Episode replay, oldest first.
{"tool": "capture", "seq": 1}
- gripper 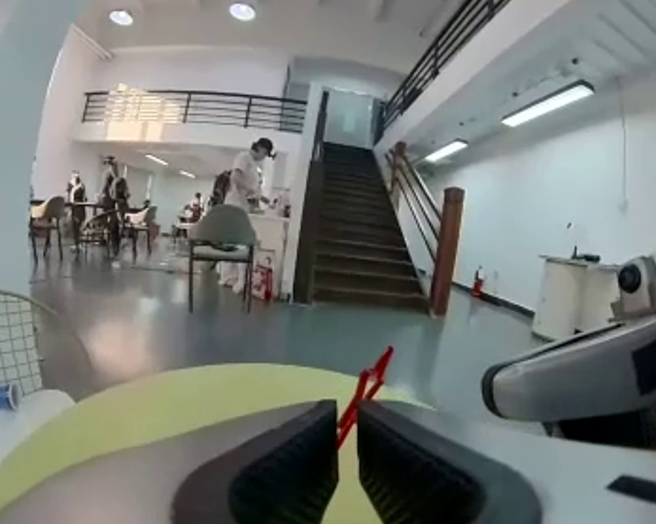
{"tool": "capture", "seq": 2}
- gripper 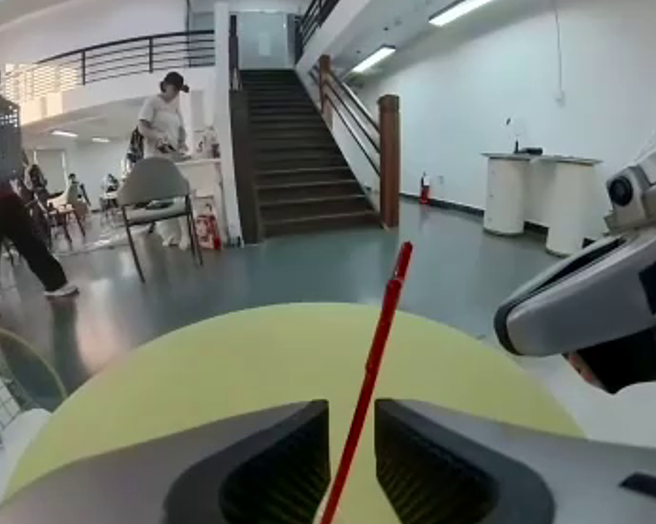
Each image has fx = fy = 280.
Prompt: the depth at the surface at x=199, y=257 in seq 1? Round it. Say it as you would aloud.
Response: seven feet

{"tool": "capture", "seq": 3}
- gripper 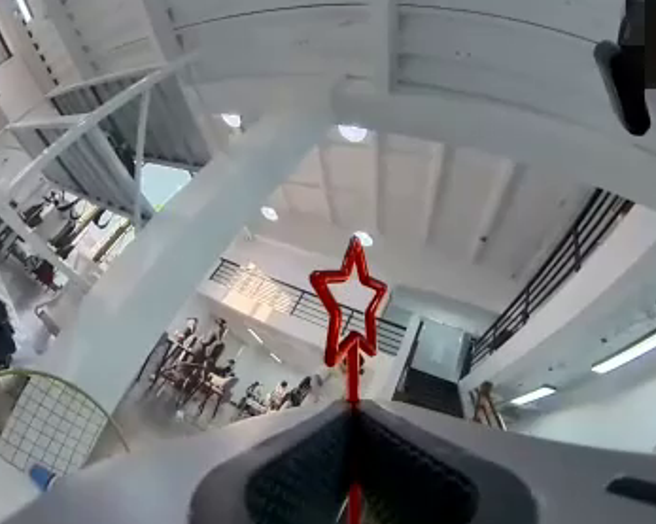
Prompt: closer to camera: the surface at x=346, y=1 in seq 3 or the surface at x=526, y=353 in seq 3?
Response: the surface at x=346, y=1 in seq 3

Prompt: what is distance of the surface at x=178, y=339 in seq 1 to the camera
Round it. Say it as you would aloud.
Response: five feet

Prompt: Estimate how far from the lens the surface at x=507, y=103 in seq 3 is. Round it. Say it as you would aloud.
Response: four feet

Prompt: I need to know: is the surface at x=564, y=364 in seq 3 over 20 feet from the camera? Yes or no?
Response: no

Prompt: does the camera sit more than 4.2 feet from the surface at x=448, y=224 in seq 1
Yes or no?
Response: yes

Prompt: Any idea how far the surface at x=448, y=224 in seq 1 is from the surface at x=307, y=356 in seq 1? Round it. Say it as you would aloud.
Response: six feet

